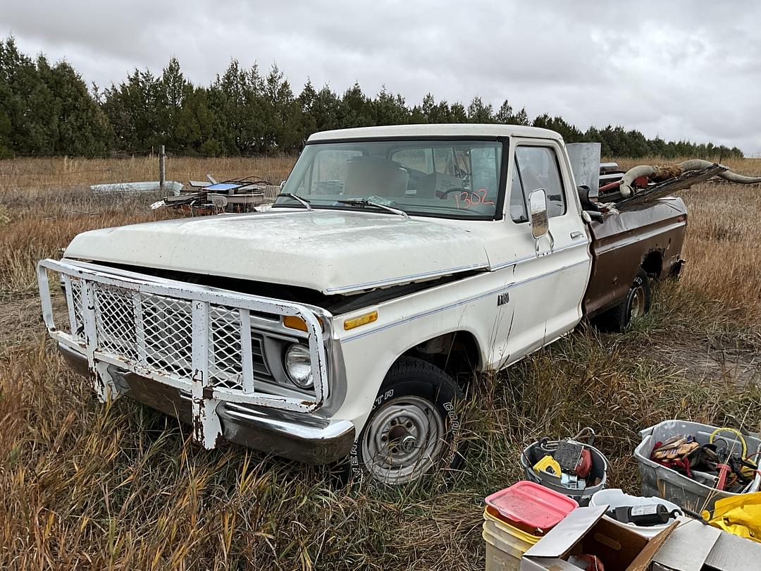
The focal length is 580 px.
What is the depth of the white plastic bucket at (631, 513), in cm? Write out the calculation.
Edges: (597, 491), (685, 520)
Real span ≈ 38.6 cm
Span in pixels = sqrt((685 - 597)^2 + (520 - 491)^2) = 93 px
Depth = focal length * real span / span in pixels = 580 * 38.6 / 93 = 240.7 cm
